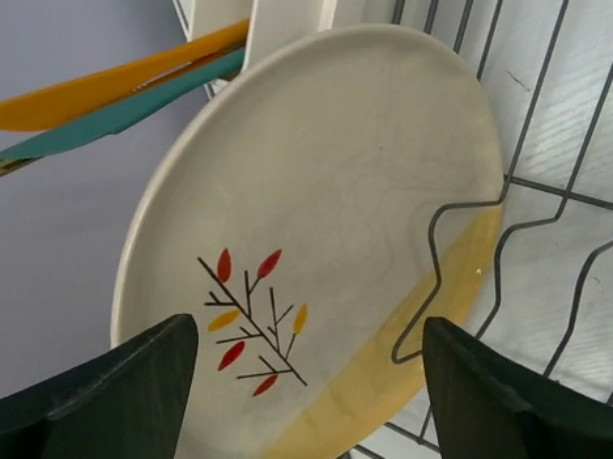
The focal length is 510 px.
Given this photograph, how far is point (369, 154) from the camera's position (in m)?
0.205

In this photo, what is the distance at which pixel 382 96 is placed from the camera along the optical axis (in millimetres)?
196

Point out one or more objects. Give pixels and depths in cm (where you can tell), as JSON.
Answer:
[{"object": "twig motif", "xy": [260, 328], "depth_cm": 20.4}, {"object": "black wire dish rack", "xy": [595, 208]}]

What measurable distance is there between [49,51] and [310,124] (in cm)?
22.0

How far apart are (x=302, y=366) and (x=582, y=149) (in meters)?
0.177

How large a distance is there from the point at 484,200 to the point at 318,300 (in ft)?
0.356

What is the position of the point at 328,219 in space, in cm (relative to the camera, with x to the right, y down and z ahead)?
(0.9, -0.4, 20.6)

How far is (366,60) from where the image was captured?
185 mm

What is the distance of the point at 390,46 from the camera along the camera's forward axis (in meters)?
0.188

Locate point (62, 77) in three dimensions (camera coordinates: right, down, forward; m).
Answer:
(-0.147, -0.091, 0.321)

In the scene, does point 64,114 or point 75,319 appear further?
point 75,319

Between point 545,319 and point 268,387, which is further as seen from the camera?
point 545,319

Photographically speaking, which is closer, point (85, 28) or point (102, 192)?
point (102, 192)

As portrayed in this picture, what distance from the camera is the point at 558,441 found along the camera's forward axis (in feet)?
0.204

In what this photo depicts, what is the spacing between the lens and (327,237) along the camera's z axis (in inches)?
8.21

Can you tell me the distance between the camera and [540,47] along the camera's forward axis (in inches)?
10.32

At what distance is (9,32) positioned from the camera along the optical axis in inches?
11.94

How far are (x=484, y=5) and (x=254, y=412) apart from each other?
0.236 metres
